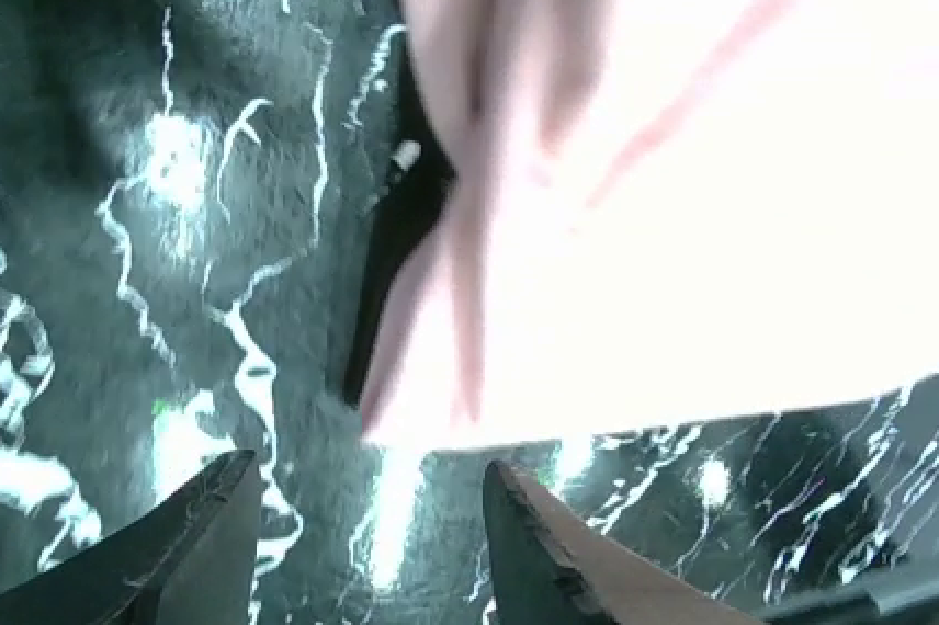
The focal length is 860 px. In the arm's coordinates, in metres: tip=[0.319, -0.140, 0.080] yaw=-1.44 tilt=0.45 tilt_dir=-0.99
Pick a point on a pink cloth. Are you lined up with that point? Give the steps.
Pink cloth: at (747, 82)
Going straight down, the gripper lands at: (252, 275)
Offset right in the image ≈ 0.106 m
Offset up in the image ≈ 0.042 m
Image right, in the arm's axes = (cos(yaw), sin(yaw)) = (cos(-1.44), sin(-1.44)) = (0.130, -0.991)
Image up, in the arm's axes = (-sin(yaw), cos(yaw)) = (0.991, 0.130)
Move = offset right × image right + offset up × image up = 0.106 × (0.130, -0.991) + 0.042 × (0.991, 0.130) = (0.055, -0.100) m
Target = tip + move = (0.319, -0.140) + (0.055, -0.100) = (0.374, -0.240) m
Length of the move = √(0.055² + (-0.100)²) = 0.114 m
Lined up (within 0.02 m)? 0.114 ≥ 0.02, so no
